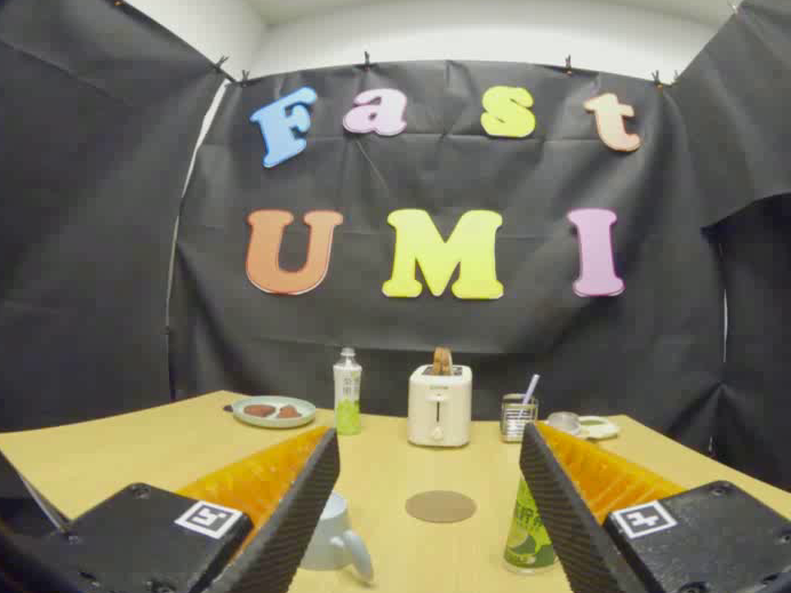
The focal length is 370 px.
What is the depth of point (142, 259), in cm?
90.9
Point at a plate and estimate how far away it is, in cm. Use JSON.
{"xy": [273, 411], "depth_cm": 75.6}
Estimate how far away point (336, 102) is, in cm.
117.5
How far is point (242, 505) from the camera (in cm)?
7.4
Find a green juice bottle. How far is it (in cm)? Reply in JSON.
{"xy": [529, 539], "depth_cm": 23.7}
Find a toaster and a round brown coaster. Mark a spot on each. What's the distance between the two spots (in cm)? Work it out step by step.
Toaster: at (440, 406), depth: about 67.4 cm
Round brown coaster: at (440, 507), depth: about 40.6 cm
Offset in the image plane: about 7.4 cm
Depth offset = 67.4 - 40.6 = 26.8 cm
Distance = sqrt(offset in the image plane^2 + depth offset^2) = sqrt(7.4^2 + 26.8^2) = 27.8 cm
